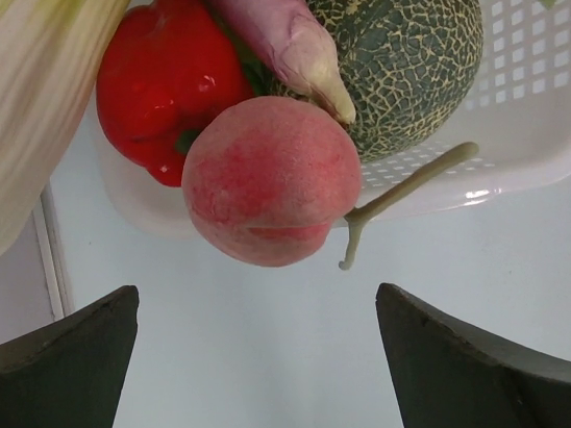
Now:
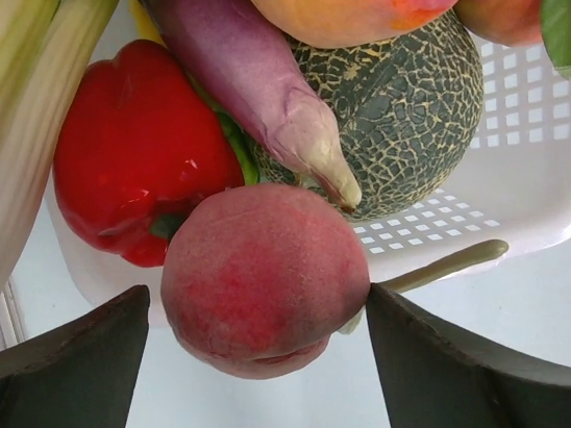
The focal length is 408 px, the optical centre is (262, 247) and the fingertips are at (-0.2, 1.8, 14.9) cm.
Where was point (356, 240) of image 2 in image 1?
[350, 145]
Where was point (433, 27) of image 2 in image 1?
out of view
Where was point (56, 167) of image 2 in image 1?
[99, 83]
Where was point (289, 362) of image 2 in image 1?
[281, 242]
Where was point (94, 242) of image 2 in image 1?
[126, 149]
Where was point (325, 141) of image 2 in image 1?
[324, 61]
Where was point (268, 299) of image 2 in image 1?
[262, 173]
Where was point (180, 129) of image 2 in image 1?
[202, 51]
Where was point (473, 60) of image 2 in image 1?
[470, 3]
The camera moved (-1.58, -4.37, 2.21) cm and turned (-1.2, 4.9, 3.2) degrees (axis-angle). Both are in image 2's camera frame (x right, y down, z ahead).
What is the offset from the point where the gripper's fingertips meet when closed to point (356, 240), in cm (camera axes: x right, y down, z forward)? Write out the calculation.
Same point in image 1: (350, 145)
Lens distortion: small
Corrected for the turn = (350, 145) rotated by (1.2, -4.9, -3.2) degrees = (308, 134)
Shift in y = 134 - 240 = -106 px
Pixels from centre = 134 - 247 = -113 px
Depth = (focal length * move down - pixels from centre * move ahead) / shift = (408 * (-4.37) - (-113) * 2.21) / (-106) = (-1782.96 - (-249.73)) / (-106) = -1533.23 / (-106) = 14.5 cm
Right of the camera = (x - centre x) * depth / focal length = (356 - 262) * 14.5 / 408 = 3.3 cm
Down from the camera = (y - centre y) * depth / focal length = (240 - 247) * 14.5 / 408 = -0.2 cm
Offset = (right, down, depth) - fingertips = (3.3, -0.2, 14.5) - (-0.2, 1.8, 14.9) = (3.5, -2.0, -0.4) cm
Between the fingers? maybe
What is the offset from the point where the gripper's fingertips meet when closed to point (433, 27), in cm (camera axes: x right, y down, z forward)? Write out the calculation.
Same point in image 1: out of view, so can't triangulate
Depth: about 16.1 cm
Right of the camera: about 6.9 cm
Down from the camera: about -8.8 cm
Offset = (right, down, depth) - fingertips = (6.9, -8.8, 16.1) - (-0.2, 1.8, 14.9) = (7.1, -10.6, 1.2) cm
Between the fingers? no
